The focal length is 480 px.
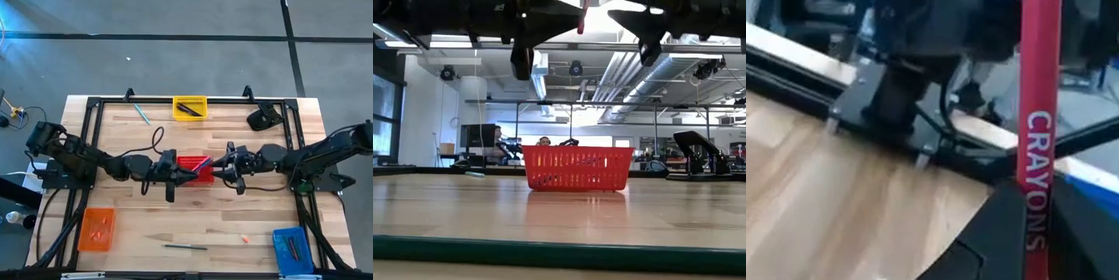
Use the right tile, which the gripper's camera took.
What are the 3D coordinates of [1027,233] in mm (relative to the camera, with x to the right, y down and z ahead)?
(18, 18, 91)

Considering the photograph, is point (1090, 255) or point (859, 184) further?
point (859, 184)

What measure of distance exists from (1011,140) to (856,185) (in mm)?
258

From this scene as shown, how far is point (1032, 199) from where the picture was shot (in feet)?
0.310

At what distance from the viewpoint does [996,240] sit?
74mm

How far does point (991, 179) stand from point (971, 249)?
0.498 meters

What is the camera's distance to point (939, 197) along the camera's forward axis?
0.507m

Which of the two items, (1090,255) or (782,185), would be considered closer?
(1090,255)

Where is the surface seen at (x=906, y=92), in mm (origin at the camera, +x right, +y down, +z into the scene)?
(-27, -53, 541)

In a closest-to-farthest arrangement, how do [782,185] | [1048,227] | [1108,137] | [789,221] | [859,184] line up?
[1048,227], [789,221], [782,185], [859,184], [1108,137]

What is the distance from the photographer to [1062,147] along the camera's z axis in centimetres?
54.0

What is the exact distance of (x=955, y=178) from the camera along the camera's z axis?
1.809 ft

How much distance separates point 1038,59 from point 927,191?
0.422 m

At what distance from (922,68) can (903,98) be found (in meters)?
0.041

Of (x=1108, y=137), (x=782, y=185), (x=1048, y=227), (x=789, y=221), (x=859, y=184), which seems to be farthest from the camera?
(x=1108, y=137)

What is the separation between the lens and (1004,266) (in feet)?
0.216

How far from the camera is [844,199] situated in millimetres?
451

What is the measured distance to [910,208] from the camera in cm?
47.5

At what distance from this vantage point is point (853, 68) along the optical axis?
69.2 centimetres

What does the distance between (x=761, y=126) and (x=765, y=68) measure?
105 mm

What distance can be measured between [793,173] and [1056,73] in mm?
396

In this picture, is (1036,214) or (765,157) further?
(765,157)

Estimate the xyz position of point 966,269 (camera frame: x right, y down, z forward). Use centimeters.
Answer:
(0.5, 1.8, 6.6)
